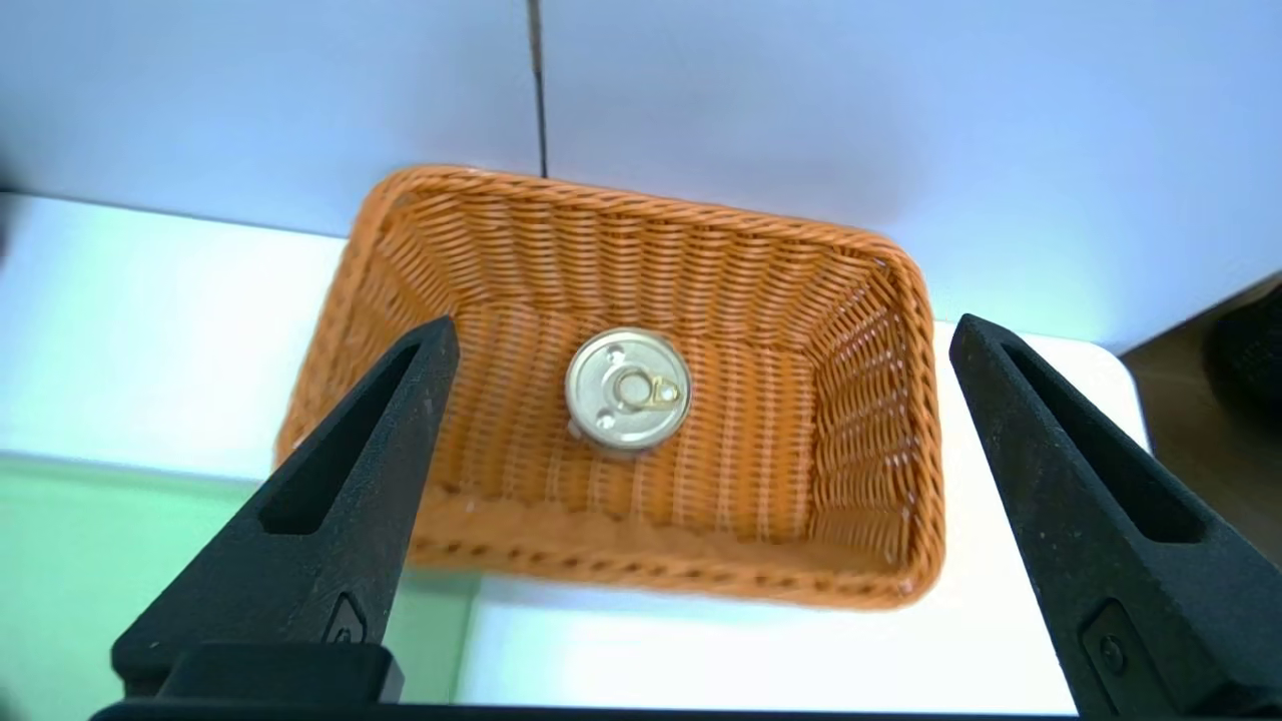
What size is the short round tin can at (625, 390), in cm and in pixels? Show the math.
Physical size ≈ 6.6 cm
Edge pixels: (565, 390), (690, 390)
Apparent size = 690 − 565 = 125 px
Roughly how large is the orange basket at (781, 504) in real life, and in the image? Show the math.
Physical size ≈ 29.5 cm
Edge pixels: (309, 352), (937, 418)
Apparent size = √((937 − 309)² + (418 − 352)²) = 631 px
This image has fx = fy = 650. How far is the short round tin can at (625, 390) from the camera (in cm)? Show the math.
Distance = focal length × physical size ÷ apparent size = 650 × 6.6 ÷ 125 = 34.3 cm
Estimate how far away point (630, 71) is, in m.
0.279
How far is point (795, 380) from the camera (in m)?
0.394
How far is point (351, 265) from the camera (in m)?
0.313
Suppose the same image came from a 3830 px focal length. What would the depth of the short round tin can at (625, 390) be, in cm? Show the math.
Distance = focal length × physical size ÷ apparent size = 3830 × 6.6 ÷ 125 = 202.2 cm
